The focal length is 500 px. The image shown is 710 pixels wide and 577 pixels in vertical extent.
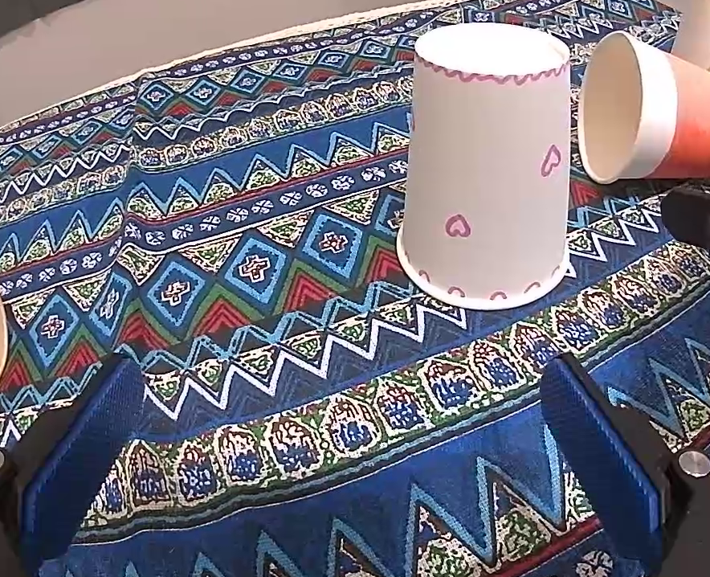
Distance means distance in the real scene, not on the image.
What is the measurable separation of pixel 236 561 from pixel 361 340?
9.1 cm

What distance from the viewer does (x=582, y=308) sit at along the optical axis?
0.184 m

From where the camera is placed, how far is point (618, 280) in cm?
19.0

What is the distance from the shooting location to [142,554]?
13.1 cm

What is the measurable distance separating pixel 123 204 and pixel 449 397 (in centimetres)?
20.1

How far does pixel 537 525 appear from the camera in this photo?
13.1 centimetres

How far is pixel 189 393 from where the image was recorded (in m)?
0.173

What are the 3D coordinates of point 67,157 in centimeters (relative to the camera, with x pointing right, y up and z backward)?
(-20.8, 8.8, -30.4)

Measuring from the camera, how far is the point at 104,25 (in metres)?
0.843

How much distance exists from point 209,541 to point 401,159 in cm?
20.8

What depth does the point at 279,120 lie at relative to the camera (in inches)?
11.95

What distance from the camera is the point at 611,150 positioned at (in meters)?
0.225

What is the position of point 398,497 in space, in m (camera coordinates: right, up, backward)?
(0.014, -0.065, -0.143)

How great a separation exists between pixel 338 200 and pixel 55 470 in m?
0.194

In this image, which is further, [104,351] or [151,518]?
[104,351]

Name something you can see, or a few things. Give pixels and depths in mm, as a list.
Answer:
- heart-patterned cup (486, 178): 153 mm
- blue patterned tablecloth (309, 484): 149 mm

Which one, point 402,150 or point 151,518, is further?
point 402,150

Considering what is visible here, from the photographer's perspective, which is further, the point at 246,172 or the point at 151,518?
the point at 246,172
